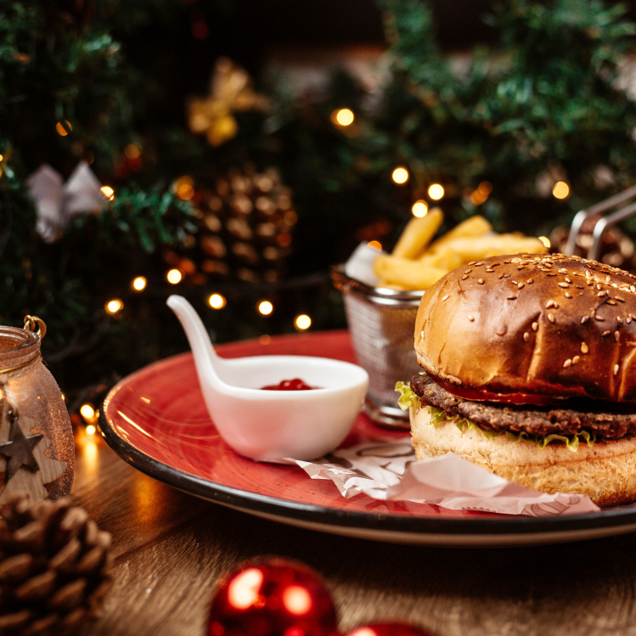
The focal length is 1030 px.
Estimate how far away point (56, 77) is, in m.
0.481
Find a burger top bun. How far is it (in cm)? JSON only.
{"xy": [558, 333], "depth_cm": 37.7}
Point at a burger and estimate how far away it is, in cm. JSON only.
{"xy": [554, 376], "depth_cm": 37.6}
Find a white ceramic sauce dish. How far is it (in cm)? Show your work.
Position in the image: (274, 408)
Endpoints: (167, 303), (349, 430)
Size in pixels = sqrt((349 - 167)^2 + (430 - 303)^2) = 222 px
Physical size ≈ 9.2 cm
Distance = focal length * physical size / size in pixels = 1030 * 9.2 / 222 = 42.7 cm
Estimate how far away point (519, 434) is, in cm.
38.3
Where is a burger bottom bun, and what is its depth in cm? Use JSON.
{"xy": [557, 460], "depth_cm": 38.3}
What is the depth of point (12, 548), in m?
0.302
